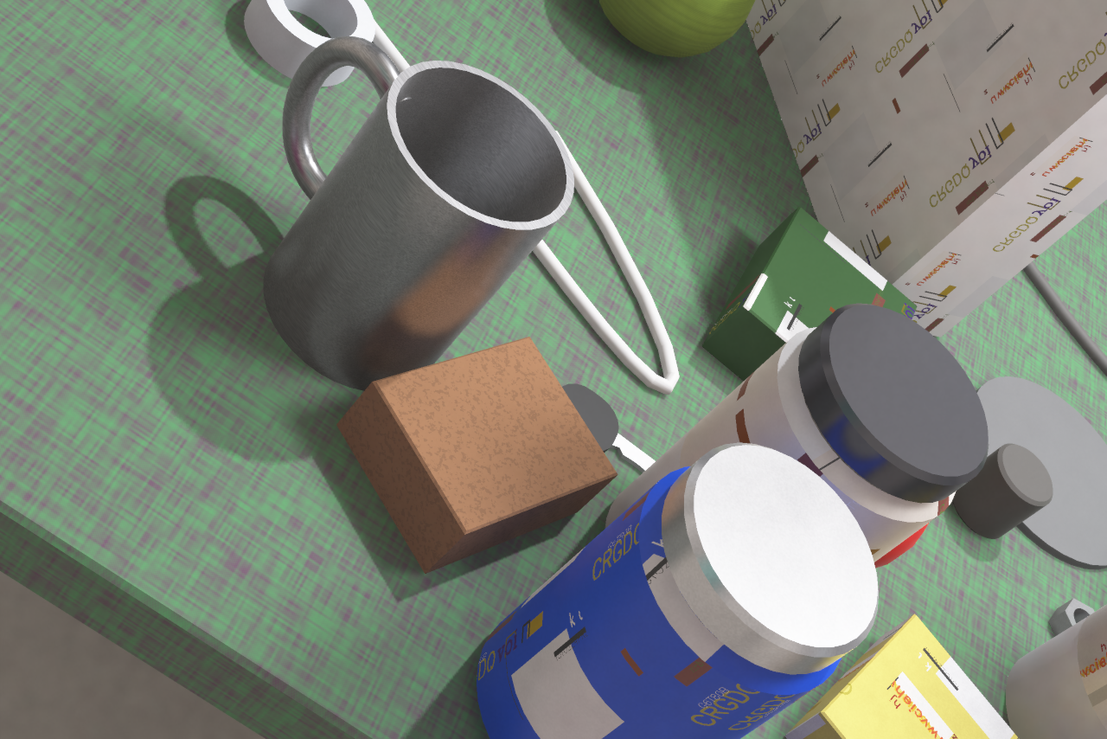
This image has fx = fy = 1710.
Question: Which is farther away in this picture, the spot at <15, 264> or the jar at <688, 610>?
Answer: Between the spot at <15, 264> and the jar at <688, 610>, the one lying at greater depth is the spot at <15, 264>.

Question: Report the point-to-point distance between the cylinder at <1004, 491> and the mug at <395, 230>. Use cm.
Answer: The segment joining the cylinder at <1004, 491> and the mug at <395, 230> has a length of 31.2 centimetres.

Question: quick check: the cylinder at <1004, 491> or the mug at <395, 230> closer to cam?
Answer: Comparing how far the cylinder at <1004, 491> and the mug at <395, 230> are from the camera, the nearer is the mug.

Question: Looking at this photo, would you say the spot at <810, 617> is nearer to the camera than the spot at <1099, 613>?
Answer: Yep

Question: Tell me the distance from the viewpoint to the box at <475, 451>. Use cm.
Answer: The camera's distance to the box at <475, 451> comes out to 56.5 centimetres.

